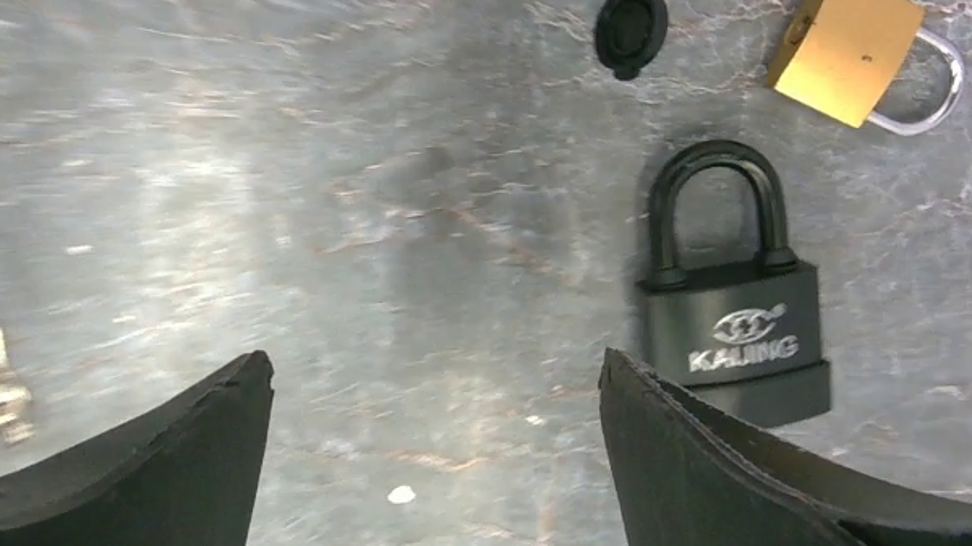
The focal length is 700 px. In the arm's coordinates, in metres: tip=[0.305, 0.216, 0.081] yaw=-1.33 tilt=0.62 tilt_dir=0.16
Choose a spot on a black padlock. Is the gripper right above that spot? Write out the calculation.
Black padlock: pixel (733, 315)
Spot straight below the gripper: (423, 272)
Error right in the image ≈ 0.090 m
Error up in the image ≈ -0.007 m
Image right, in the arm's axes = (cos(yaw), sin(yaw)) = (cos(-1.33), sin(-1.33)) = (0.238, -0.971)
Image up, in the arm's axes = (-sin(yaw), cos(yaw)) = (0.971, 0.238)
Move = error right × image right + error up × image up = 0.090 × (0.238, -0.971) + (-0.007) × (0.971, 0.238) = (0.015, -0.089) m
Target = tip + move = (0.305, 0.216) + (0.015, -0.089) = (0.320, 0.127) m
Length of the move = √(0.015² + (-0.089)²) = 0.090 m
Lined up (within 0.02 m)? 0.090 ≥ 0.02, so no
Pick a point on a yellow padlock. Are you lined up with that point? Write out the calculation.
Yellow padlock: pixel (856, 28)
Spot straight below the gripper: (423, 272)
Error right in the image ≈ 0.123 m
Error up in the image ≈ 0.075 m
Image right, in the arm's axes = (cos(yaw), sin(yaw)) = (cos(-1.33), sin(-1.33)) = (0.238, -0.971)
Image up, in the arm's axes = (-sin(yaw), cos(yaw)) = (0.971, 0.238)
Move = error right × image right + error up × image up = 0.123 × (0.238, -0.971) + 0.075 × (0.971, 0.238) = (0.102, -0.102) m
Target = tip + move = (0.305, 0.216) + (0.102, -0.102) = (0.407, 0.114) m
Length of the move = √(0.102² + (-0.102)²) = 0.144 m
Lined up (within 0.02 m)? 0.144 ≥ 0.02, so no
